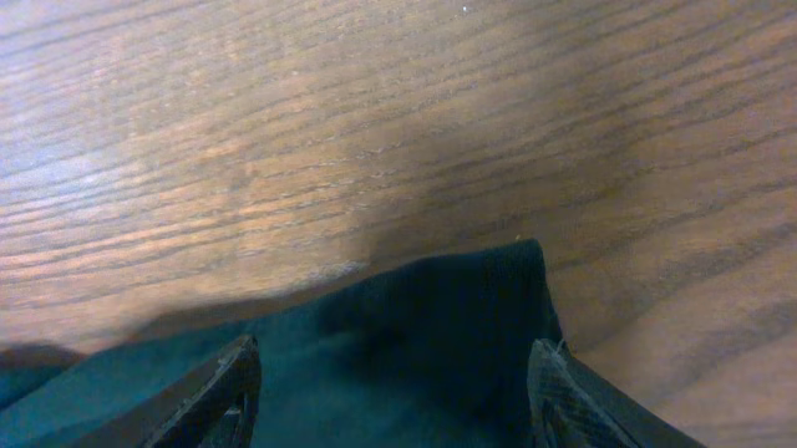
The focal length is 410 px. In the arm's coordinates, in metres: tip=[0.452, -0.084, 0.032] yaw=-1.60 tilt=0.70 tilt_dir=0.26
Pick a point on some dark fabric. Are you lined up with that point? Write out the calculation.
Dark fabric: pixel (394, 359)
Going straight down, the gripper lands at: (422, 355)
Gap right in the image ≈ -0.009 m
Gap up in the image ≈ -0.001 m
Image right, in the arm's axes = (cos(yaw), sin(yaw)) = (cos(-1.60), sin(-1.60)) = (-0.029, -1.000)
Image up, in the arm's axes = (-sin(yaw), cos(yaw)) = (1.000, -0.029)
Move = gap right × image right + gap up × image up = -0.009 × (-0.029, -1.000) + (-0.001) × (1.000, -0.029) = (-0.001, 0.009) m
Goal = tip + move = (0.452, -0.084) + (-0.001, 0.009) = (0.451, -0.075) m
Length of the move = √((-0.001)² + 0.009²) = 0.009 m
Lined up (within 0.02 m)? 0.009 < 0.02, so yes
